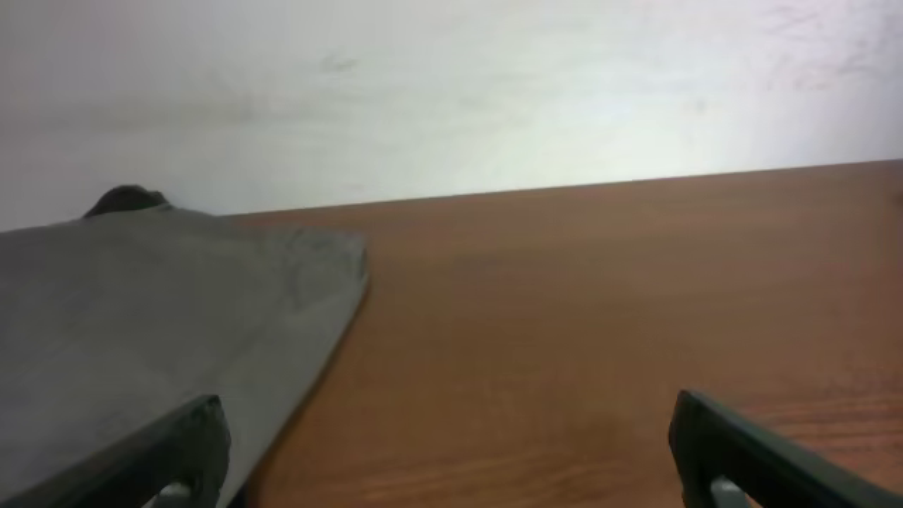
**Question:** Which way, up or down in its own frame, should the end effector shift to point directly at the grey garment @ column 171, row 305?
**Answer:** Down.

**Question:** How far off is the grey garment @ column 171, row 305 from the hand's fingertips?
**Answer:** 330 millimetres.

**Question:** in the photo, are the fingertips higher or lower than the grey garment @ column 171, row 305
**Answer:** Lower.

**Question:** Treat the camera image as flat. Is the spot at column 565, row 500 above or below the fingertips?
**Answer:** Below.

